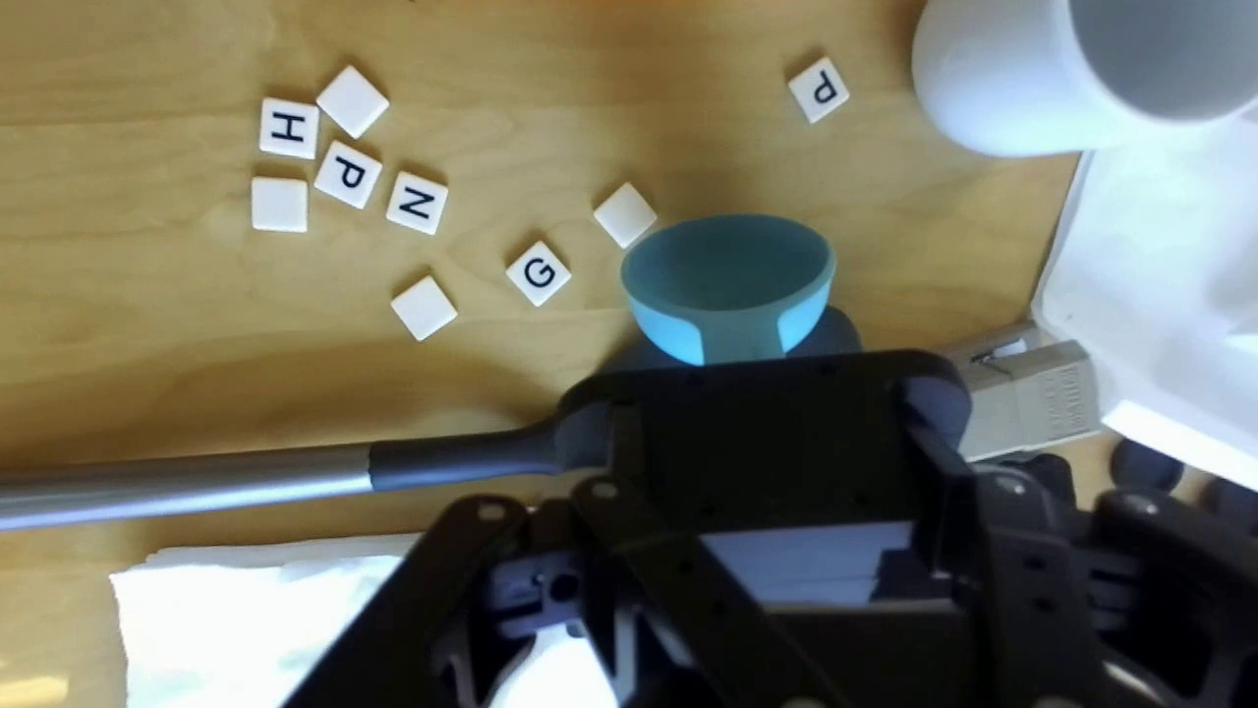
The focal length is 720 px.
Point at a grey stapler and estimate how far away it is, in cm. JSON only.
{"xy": [1031, 392], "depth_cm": 25.8}
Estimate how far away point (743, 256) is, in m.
0.221
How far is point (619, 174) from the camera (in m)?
0.279
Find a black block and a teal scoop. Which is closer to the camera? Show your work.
Black block: at (776, 434), depth ≈ 14.5 cm
Teal scoop: at (726, 285), depth ≈ 21.0 cm
Comparison: 14.5 < 21.0
Closer to the camera: black block
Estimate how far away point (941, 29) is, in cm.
25.7
